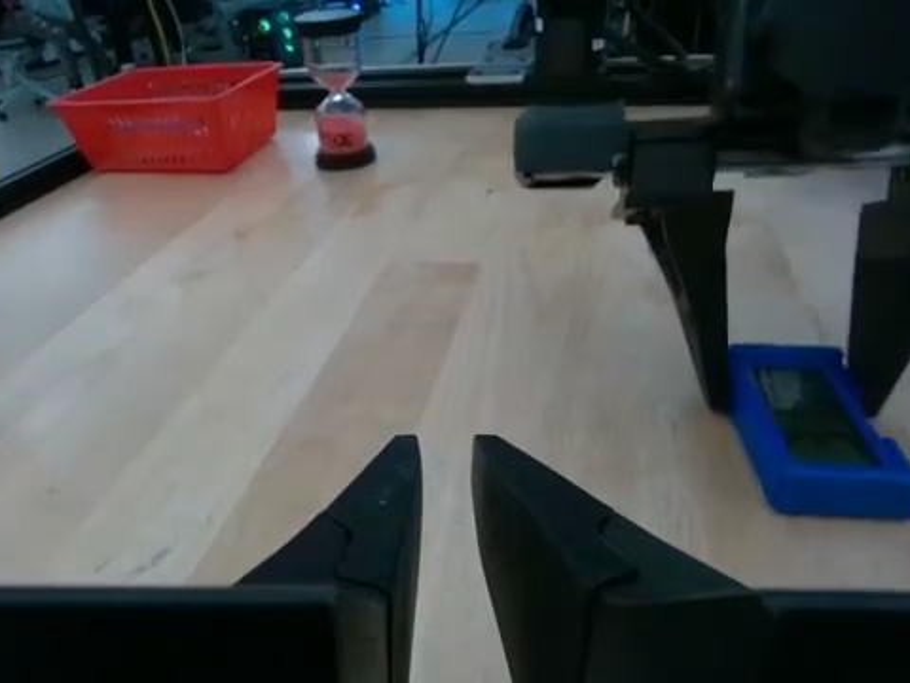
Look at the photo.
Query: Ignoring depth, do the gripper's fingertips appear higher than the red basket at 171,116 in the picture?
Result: No.
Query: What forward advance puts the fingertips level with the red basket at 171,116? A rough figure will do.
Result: Approx. 38 centimetres.
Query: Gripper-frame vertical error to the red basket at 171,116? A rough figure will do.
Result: 6 centimetres up.
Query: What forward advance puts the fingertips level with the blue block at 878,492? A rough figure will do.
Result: Approx. 5 centimetres.
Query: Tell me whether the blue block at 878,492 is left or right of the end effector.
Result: Right.
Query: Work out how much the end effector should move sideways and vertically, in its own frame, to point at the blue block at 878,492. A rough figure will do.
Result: 12 centimetres right, then 4 centimetres down.
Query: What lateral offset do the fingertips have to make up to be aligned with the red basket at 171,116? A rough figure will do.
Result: 17 centimetres left.
